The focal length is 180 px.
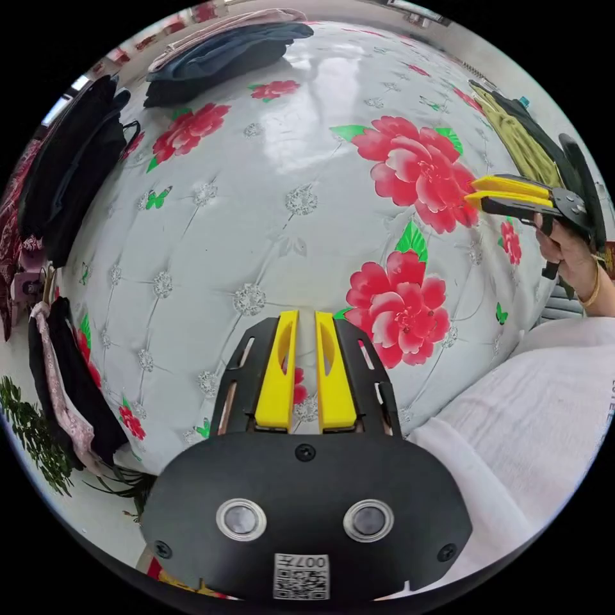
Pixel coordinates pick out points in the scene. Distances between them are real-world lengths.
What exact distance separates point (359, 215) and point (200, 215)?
18.1 cm

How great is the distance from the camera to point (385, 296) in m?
0.176

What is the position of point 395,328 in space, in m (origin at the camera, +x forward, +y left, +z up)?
(0.179, -0.091, -0.018)

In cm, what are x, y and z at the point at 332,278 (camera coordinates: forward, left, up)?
(17.5, -2.2, 3.2)

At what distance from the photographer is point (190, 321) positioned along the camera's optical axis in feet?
0.590

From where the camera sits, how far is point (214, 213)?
16.9cm

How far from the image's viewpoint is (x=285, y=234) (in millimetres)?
171

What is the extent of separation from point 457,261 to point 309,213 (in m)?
0.187

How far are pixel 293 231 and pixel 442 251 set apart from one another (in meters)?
0.173

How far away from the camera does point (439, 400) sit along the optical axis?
0.599 feet

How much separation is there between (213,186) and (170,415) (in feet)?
1.045

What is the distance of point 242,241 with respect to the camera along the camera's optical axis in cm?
17.2

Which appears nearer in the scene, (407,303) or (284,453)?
(284,453)

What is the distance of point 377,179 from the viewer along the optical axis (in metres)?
0.164

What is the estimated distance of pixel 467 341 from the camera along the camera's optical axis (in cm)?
17.8

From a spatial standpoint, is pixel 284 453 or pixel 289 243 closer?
pixel 284 453

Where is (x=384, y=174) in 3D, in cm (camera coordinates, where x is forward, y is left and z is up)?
(16.3, -8.7, 16.0)

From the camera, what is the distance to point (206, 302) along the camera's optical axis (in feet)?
0.584

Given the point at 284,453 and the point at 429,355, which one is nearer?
the point at 284,453

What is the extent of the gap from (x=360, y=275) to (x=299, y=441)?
0.516ft

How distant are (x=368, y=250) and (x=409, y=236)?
0.053 metres
